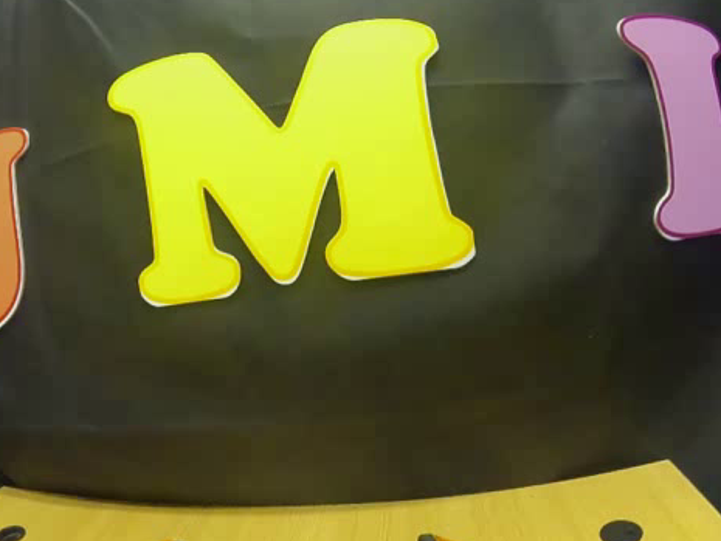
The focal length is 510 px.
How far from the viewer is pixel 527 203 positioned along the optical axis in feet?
1.875

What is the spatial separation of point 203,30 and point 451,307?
518 millimetres

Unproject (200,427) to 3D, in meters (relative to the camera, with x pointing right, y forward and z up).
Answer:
(-0.220, 0.639, -0.245)

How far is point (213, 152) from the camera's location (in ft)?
1.917

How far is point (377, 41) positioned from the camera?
1.837 feet

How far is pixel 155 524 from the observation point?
2.046ft

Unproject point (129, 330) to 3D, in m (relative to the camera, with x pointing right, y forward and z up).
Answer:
(-0.310, 0.620, -0.088)

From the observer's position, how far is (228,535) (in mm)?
601

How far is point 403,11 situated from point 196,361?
1.909 ft

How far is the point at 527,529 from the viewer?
562mm

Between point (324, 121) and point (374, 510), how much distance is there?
60.0 cm

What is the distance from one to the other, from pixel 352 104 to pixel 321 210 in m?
0.149

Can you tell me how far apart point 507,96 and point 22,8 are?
759 millimetres

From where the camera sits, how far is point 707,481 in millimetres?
641

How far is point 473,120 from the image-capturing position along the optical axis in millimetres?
566

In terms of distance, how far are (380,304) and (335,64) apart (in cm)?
33.7

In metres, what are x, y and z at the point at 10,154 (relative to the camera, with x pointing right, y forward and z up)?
(-0.510, 0.599, 0.217)

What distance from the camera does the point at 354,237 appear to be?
1.927ft
